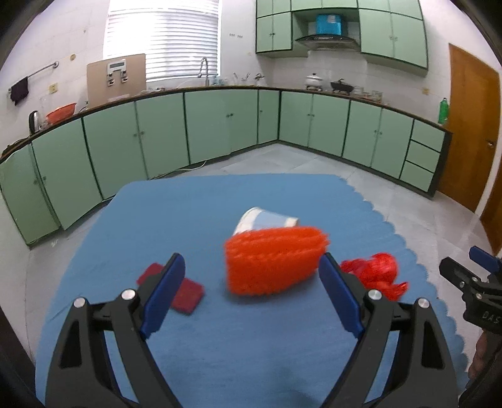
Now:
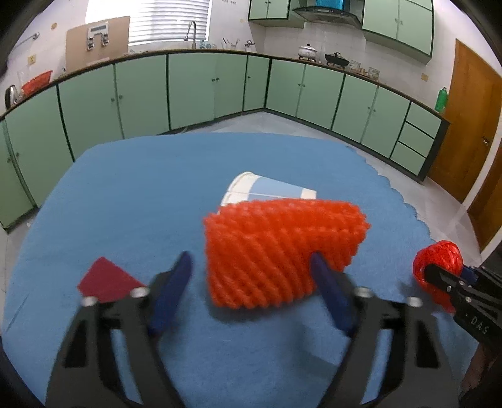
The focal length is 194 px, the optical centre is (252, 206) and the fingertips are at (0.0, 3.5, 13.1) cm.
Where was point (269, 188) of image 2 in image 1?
[266, 219]
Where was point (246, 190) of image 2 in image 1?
[251, 221]
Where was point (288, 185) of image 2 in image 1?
[279, 216]
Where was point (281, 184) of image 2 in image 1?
[275, 216]
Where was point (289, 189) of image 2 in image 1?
[279, 219]
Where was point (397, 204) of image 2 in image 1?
[375, 224]
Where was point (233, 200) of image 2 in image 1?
[243, 227]
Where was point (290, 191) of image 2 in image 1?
[280, 221]
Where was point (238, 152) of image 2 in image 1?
[249, 192]
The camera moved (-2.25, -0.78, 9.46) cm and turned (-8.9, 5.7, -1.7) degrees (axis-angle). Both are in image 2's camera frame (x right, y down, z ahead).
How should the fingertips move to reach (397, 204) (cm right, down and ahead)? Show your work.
Same point in image 1: (375, 224)
Lens distortion: too large to triangulate
Estimated depth ~ 23.1 cm
Right of the camera ~ 21.8 cm
Down from the camera ~ -0.3 cm
From the fingertips = (right, down, depth) - fingertips = (21.8, -0.3, 23.1) - (0.0, 3.5, 13.1) = (21.8, -3.8, 10.0) cm
Between the fingers? no
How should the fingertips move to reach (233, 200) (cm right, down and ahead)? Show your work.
Same point in image 1: (243, 227)
Lens distortion: small
Without the rotation = (243, 227) rotated by (8.9, -5.7, 1.7) degrees = (223, 196)
Disparity in x = 223 - 233 = -10 px
Pixels from centre = 223 - 252 = -29 px
Depth = (focal length * move right - pixels from centre * move ahead) / disparity = (194 * (-2.25) - (-29) * 9.46) / (-10) = (-436.5 - (-274.34)) / (-10) = -162.16 / (-10) = 16.2 cm
Right of the camera = (x - centre x) * depth / focal length = (233 - 252) * 16.2 / 194 = -1.6 cm
Down from the camera = (y - centre y) * depth / focal length = (200 - 206) * 16.2 / 194 = -0.5 cm
From the fingertips = (right, down, depth) - fingertips = (-1.6, -0.5, 16.2) - (0.0, 3.5, 13.1) = (-1.6, -4.0, 3.1) cm
Between the fingers? no
